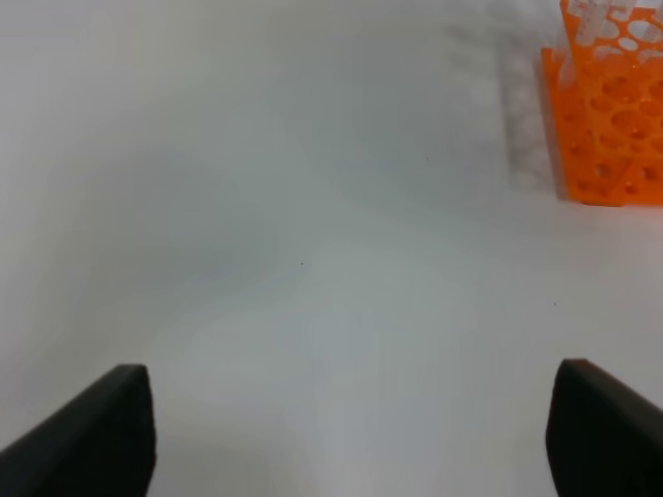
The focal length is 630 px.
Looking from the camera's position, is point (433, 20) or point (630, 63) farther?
point (433, 20)

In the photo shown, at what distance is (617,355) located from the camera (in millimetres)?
413

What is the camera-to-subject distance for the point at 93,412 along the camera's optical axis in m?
0.10

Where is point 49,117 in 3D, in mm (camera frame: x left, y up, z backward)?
(221, 103, -488)

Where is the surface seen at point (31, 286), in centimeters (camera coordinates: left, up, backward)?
(19.5, -2.3, -40.6)

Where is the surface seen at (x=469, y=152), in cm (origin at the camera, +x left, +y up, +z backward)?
(-10.6, 7.8, -50.3)

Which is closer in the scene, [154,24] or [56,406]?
[56,406]

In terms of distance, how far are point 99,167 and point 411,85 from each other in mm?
263

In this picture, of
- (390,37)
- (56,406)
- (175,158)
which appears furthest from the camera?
(390,37)

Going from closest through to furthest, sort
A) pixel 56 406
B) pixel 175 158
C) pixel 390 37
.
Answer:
pixel 56 406
pixel 175 158
pixel 390 37

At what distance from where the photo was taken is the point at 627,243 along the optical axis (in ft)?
1.53

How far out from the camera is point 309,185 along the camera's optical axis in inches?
18.54

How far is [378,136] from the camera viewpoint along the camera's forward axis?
1.659ft

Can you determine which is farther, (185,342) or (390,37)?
(390,37)

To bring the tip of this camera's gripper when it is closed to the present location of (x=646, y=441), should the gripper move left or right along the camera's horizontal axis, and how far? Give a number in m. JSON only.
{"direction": "right", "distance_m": 0.041}

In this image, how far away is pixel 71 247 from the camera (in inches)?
16.69

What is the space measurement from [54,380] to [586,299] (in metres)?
0.35

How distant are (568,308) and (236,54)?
13.43 inches

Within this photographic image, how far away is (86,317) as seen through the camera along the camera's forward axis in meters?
0.40

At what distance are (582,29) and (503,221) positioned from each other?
170mm

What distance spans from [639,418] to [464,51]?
522mm

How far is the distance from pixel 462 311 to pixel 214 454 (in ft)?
0.60

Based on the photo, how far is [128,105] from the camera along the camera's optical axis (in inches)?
19.78

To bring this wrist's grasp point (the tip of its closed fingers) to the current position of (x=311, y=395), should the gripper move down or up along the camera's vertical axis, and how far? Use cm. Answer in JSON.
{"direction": "down", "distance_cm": 5.7}

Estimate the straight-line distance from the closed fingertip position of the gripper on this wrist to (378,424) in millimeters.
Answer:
261

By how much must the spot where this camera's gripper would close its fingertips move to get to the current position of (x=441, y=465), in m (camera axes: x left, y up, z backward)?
(-0.057, -0.093, -0.240)

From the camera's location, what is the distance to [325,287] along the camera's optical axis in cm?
42.3
